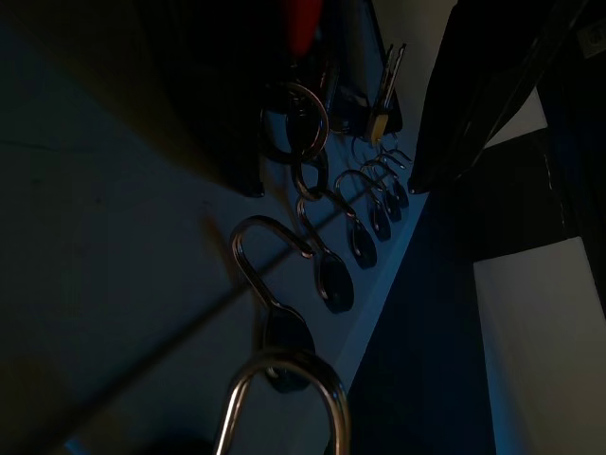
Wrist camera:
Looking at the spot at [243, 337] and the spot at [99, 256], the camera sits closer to the spot at [99, 256].
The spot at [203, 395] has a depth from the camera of 0.077 meters.
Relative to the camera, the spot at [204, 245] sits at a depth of 0.090 meters.
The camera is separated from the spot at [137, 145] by 0.080 meters.
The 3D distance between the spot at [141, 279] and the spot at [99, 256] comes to 0.009 meters.
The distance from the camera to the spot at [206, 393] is 0.078 meters.
